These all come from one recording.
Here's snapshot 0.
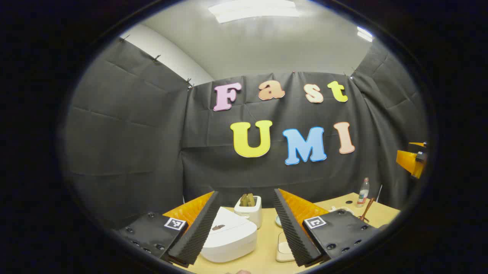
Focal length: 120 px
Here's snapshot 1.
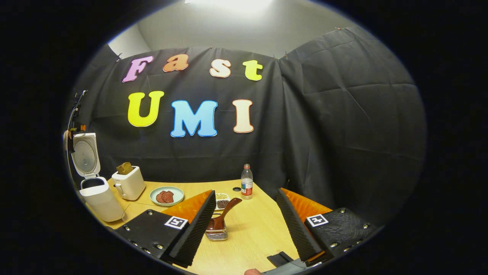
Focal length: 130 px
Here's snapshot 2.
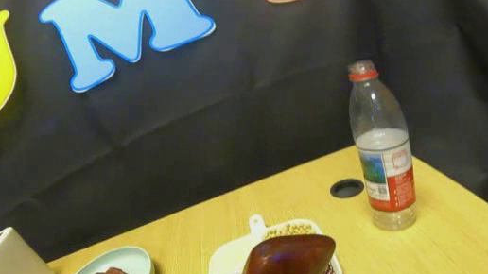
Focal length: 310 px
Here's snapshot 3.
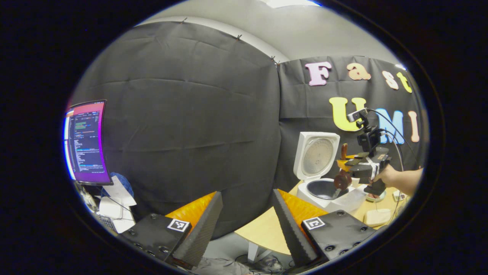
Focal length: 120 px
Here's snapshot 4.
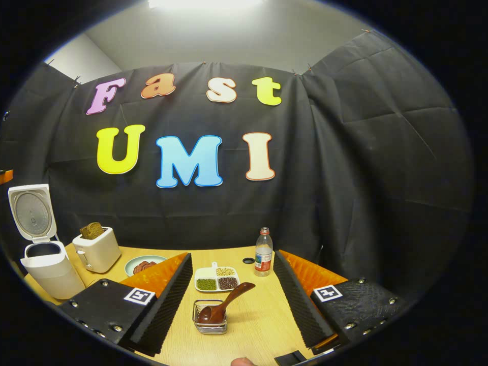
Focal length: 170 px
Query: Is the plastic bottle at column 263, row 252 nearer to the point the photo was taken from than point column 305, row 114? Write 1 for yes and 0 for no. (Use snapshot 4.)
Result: 1
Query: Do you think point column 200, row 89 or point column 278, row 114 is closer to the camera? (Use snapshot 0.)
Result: Point column 278, row 114.
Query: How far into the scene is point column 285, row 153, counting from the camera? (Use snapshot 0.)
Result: 93.6 cm.
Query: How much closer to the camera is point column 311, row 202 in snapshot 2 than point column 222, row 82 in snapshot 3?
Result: 31.3 cm.
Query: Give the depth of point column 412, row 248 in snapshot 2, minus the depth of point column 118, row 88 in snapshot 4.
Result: -37.3 cm.
